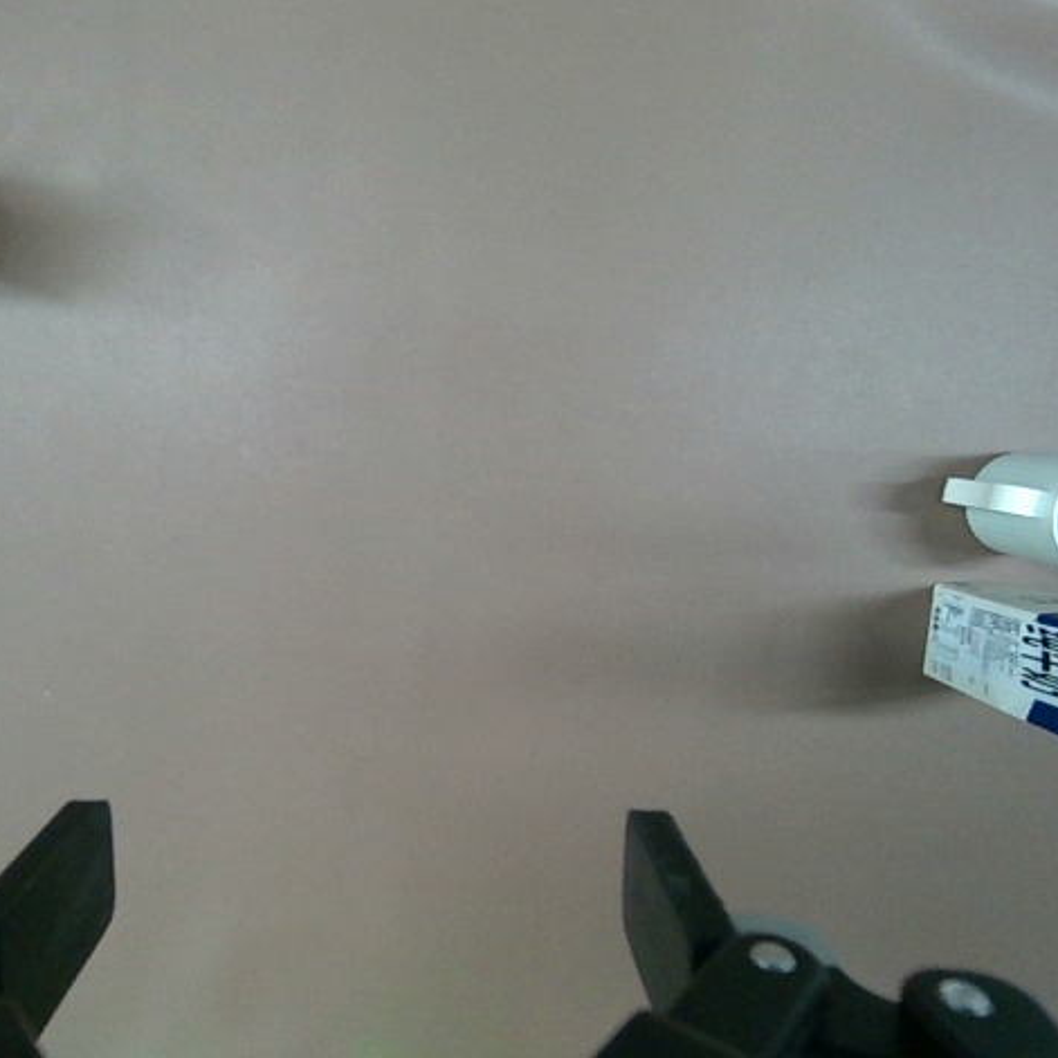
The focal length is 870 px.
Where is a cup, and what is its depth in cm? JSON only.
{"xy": [1054, 508], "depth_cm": 54.6}
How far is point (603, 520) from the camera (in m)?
0.644
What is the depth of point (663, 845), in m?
0.135
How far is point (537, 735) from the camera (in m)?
0.665
